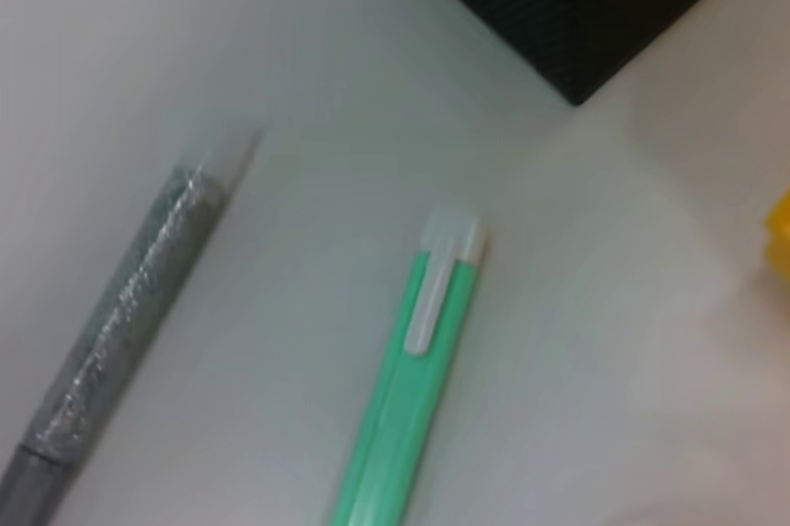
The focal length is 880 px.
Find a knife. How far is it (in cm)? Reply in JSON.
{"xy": [406, 390], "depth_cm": 20.6}
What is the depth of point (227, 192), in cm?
24.0
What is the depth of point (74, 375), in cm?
22.1
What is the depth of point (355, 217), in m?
0.233
